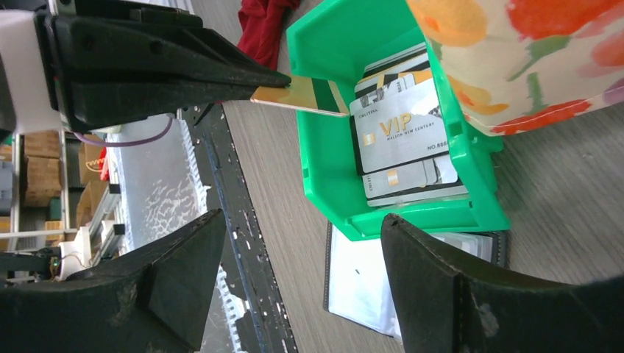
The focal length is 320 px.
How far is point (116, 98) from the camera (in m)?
0.17
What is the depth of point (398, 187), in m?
0.24
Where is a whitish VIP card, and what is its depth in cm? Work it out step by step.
Position in the image: (395, 121)
Opposite edges: (358, 137), (436, 117)
Apparent span = √((436 - 358)² + (137 - 117)²) = 81 px
True span ≈ 6.5 cm
Distance = focal length · true span / apparent span = 320 · 6.5 / 81 = 25.7 cm
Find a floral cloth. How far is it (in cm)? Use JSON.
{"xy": [529, 53], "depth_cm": 8.7}
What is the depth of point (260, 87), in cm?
20.6
